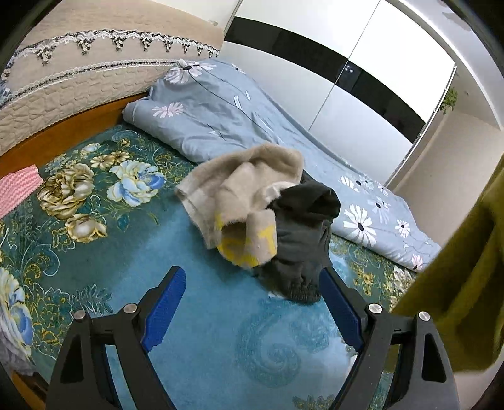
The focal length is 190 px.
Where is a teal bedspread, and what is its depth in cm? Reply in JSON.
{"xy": [205, 331], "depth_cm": 30.8}
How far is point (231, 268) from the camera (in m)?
0.429
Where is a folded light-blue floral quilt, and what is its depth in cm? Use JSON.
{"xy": [227, 107], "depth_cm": 73.4}
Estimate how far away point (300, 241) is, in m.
0.419
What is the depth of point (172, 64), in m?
0.687
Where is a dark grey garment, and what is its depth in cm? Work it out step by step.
Location: (299, 240)
Endpoints: (284, 297), (311, 179)
Apparent size = sqrt((311 - 284)**2 + (297 - 179)**2) = 121 px
True size ~ 28.2 cm
Distance from the camera = focal length * true size / apparent size = 190 * 28.2 / 121 = 44.3 cm
